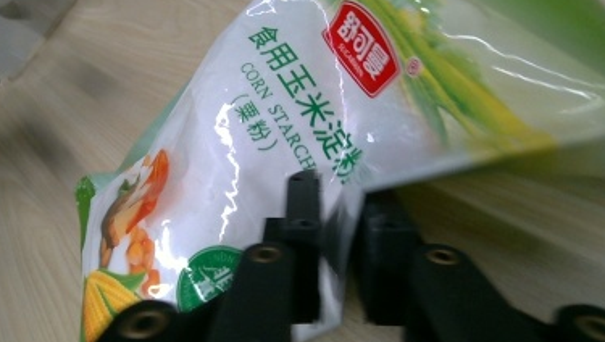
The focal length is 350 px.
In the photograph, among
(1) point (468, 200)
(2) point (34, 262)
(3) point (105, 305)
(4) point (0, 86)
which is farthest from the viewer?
(4) point (0, 86)

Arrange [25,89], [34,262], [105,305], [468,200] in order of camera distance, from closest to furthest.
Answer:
1. [105,305]
2. [468,200]
3. [34,262]
4. [25,89]

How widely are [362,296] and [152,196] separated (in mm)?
63

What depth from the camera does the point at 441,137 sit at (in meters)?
0.08

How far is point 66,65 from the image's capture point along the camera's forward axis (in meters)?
0.30

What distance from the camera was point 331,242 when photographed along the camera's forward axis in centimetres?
8.3

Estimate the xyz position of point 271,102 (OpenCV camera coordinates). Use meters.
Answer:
(-0.009, -0.019, 0.100)

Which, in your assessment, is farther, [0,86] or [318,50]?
[0,86]

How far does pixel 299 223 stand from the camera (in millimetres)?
73

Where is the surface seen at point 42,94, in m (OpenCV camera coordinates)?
(-0.228, -0.067, 0.303)

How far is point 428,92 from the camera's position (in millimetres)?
83

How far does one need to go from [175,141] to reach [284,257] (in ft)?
0.21

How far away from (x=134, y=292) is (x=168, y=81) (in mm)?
165

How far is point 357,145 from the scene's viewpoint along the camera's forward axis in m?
0.09

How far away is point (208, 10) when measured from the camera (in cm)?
23.0

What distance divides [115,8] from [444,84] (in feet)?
1.04

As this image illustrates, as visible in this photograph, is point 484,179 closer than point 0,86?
Yes

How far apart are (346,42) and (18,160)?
30.0cm

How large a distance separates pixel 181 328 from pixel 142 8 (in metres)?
0.29

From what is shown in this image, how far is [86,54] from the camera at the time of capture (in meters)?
0.29

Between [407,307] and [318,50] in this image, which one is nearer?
[407,307]

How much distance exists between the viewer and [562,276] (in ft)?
0.31

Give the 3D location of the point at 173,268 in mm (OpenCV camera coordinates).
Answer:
(-32, 24, 85)
